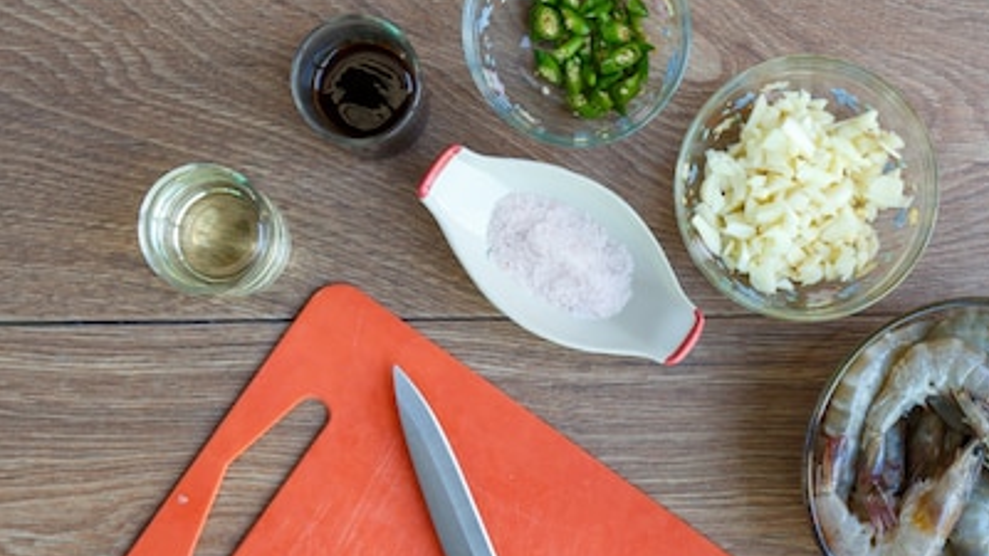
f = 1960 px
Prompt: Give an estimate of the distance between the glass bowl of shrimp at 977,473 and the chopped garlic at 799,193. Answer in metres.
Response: 0.131

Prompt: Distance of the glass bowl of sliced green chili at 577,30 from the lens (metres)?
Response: 0.793

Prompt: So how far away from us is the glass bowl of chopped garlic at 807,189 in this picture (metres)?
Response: 0.779

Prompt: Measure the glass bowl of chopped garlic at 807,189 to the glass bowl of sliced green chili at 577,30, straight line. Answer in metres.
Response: 0.114

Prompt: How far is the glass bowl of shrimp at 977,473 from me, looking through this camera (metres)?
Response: 0.766

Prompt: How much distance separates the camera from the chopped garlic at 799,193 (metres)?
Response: 0.778

